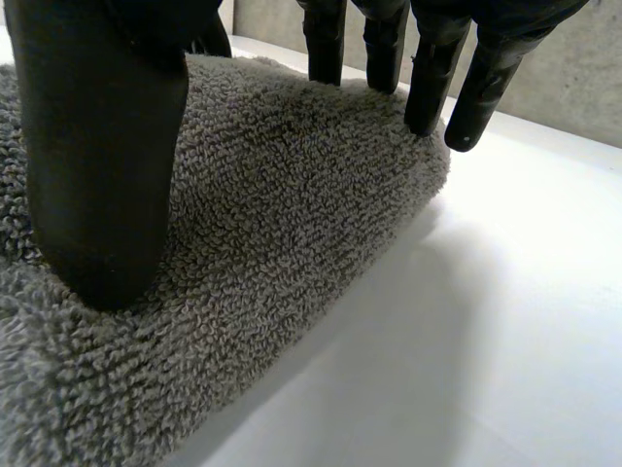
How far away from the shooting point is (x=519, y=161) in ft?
1.288

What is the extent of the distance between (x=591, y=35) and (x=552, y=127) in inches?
4.62

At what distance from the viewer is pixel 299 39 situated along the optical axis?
0.770 meters

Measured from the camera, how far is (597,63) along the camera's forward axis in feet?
1.596

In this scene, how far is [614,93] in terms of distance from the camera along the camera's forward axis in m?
0.485

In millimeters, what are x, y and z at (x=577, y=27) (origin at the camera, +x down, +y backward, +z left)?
(-260, -488, -347)

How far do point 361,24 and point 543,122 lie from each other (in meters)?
0.348

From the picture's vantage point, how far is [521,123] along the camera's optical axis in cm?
53.8

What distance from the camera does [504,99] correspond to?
0.567 m

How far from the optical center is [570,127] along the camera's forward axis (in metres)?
0.525

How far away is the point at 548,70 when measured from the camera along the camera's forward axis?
1.710 feet

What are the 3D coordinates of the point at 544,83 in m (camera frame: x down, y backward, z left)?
(-0.205, -0.529, -0.331)

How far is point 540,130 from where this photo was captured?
1.692ft

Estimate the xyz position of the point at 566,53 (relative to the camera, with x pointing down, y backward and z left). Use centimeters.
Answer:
(-23.5, -50.3, -34.3)
